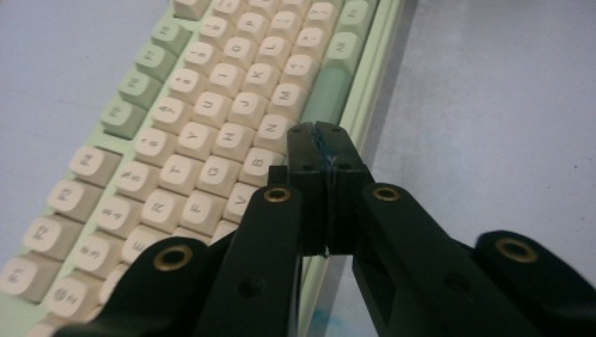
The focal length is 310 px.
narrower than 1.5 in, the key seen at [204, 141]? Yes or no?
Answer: Yes
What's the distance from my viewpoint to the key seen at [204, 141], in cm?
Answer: 15.0
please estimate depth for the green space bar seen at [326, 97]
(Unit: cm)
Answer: 14.8
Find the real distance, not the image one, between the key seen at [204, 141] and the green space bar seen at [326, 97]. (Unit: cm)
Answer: 6.4
